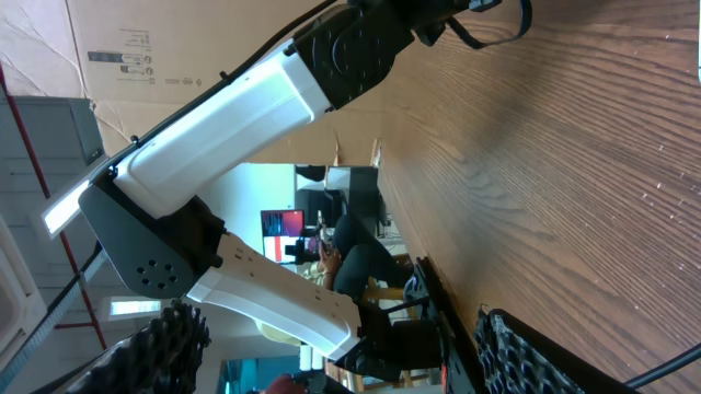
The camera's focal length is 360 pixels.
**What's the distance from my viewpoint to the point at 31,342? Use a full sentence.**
Relative to the camera, the point at 31,342 sits at a depth of 2.70 meters.

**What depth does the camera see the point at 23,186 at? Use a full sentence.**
The z-distance from the camera to the point at 23,186 is 2.96 meters.

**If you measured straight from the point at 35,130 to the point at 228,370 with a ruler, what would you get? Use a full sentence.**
The Euclidean distance from the point at 35,130 to the point at 228,370 measures 2.91 meters.

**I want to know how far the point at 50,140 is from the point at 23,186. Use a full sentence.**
The vector from the point at 50,140 to the point at 23,186 has a length of 0.44 meters.

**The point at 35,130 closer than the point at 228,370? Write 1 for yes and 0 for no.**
1

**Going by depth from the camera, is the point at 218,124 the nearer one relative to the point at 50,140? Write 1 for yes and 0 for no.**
1

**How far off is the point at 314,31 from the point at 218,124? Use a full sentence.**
Going straight from the point at 218,124 to the point at 314,31 covers 0.10 meters.

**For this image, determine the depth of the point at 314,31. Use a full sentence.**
In camera coordinates, the point at 314,31 has a depth of 0.24 meters.

